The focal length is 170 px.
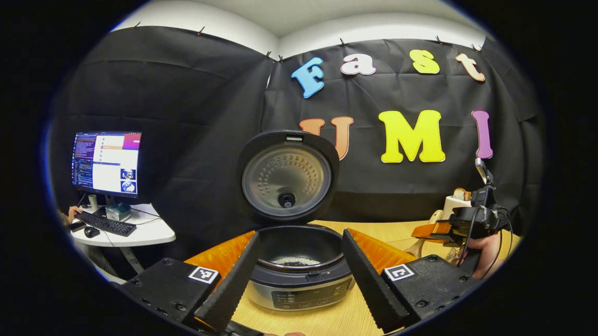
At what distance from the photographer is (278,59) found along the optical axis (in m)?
1.081

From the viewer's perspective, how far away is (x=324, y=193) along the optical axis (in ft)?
1.226

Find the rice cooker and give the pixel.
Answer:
[299, 266]

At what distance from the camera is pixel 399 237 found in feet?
1.638

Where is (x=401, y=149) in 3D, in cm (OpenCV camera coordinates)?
(46.9, -9.3, 65.1)

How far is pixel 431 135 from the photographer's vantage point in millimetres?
562

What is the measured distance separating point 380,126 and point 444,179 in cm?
43.3

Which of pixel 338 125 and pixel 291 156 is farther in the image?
pixel 338 125

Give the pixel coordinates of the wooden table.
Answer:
(334, 325)

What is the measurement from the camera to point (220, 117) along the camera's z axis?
0.844 m

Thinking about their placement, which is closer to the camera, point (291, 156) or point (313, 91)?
point (291, 156)

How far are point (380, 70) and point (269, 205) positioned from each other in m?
0.926

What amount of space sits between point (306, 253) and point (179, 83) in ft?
3.323

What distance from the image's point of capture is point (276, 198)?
1.178ft

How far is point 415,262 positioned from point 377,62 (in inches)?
40.95

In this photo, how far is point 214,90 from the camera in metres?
0.775

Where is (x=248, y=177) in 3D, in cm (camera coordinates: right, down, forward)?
(-10.0, 2.2, 31.6)

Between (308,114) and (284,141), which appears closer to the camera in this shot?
(284,141)

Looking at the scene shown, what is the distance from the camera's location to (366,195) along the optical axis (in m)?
0.733
